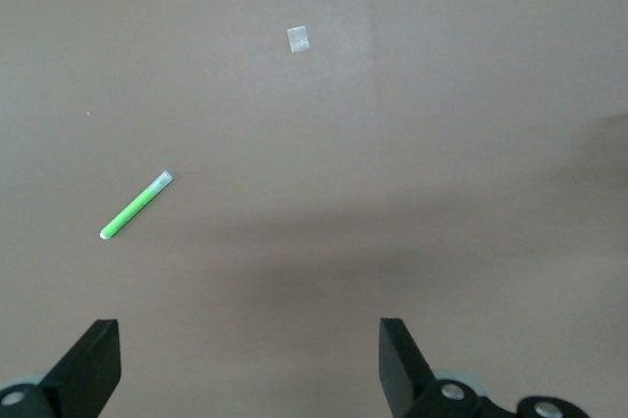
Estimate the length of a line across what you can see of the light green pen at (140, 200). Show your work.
True span ≈ 13.3 cm
Edges: (101, 238), (169, 174)
Apparent span = √((169 − 101)² + (238 − 174)²) = 93 px
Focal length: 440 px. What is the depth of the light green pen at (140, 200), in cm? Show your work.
Depth = focal length × true span ÷ apparent span = 440 × 13.3 ÷ 93 = 62.9 cm
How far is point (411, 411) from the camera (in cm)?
10.0
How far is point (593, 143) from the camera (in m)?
0.545
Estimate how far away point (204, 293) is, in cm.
61.6
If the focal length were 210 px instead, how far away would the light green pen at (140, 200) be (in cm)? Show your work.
Depth = focal length × true span ÷ apparent span = 210 × 13.3 ÷ 93 = 30.0 cm
